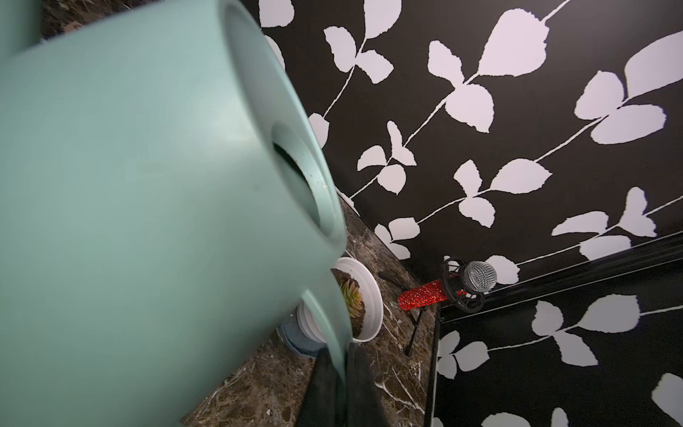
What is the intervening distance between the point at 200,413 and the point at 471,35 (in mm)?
704

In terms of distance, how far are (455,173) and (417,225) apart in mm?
173

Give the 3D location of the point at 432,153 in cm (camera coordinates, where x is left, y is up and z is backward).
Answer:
(-22.6, 14.6, -57.1)

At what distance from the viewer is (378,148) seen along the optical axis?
2.029ft

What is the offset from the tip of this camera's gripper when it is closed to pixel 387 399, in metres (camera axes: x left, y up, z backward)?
(-0.100, -0.290, -0.391)

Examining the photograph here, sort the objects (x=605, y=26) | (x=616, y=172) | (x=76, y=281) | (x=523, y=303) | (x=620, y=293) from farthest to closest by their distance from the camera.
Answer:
(x=523, y=303), (x=620, y=293), (x=616, y=172), (x=605, y=26), (x=76, y=281)

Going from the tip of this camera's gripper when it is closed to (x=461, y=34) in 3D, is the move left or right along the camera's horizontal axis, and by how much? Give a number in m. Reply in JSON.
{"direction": "right", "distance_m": 0.228}

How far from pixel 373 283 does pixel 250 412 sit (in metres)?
0.26

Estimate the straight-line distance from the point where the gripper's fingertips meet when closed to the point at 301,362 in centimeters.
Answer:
37.2

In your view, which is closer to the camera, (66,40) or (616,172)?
(66,40)

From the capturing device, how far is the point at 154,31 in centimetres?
4.6

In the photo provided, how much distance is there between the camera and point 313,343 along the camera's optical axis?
1.422ft

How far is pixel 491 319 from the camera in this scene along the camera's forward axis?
67.1 cm

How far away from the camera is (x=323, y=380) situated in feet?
0.24

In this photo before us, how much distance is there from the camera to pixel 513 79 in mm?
446

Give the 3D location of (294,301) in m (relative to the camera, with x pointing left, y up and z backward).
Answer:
(0.013, -0.023, -0.072)

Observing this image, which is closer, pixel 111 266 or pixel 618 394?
pixel 111 266

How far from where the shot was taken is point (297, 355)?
41.5 centimetres

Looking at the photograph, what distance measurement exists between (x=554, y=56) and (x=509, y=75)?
2.47 inches

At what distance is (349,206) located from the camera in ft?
2.43

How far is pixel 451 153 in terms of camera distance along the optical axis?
0.55m

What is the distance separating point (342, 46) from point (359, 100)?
110mm

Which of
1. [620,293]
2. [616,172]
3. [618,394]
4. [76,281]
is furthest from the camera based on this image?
[620,293]

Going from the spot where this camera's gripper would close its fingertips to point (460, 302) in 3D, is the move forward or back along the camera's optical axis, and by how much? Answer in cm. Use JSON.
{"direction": "forward", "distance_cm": 33.5}

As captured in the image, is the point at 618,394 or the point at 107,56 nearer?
the point at 107,56

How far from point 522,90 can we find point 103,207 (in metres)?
0.60

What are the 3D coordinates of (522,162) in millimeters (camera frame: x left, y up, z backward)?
(-391, 112, -508)
